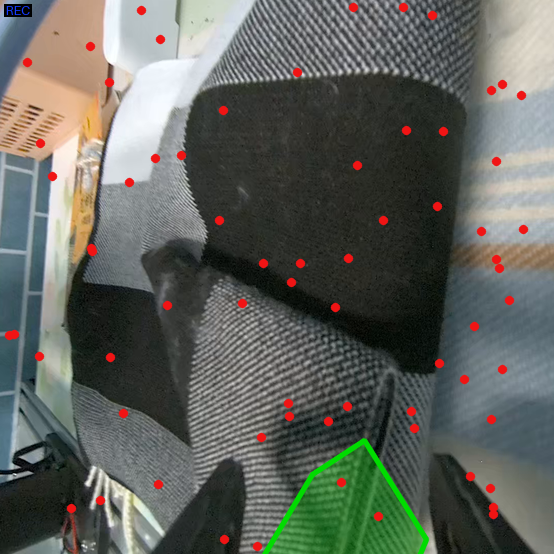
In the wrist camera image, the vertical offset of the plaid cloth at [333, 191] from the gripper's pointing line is 0.060 m up.
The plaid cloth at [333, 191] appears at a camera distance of 0.113 m.
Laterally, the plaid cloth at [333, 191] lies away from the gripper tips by 0.001 m to the right.
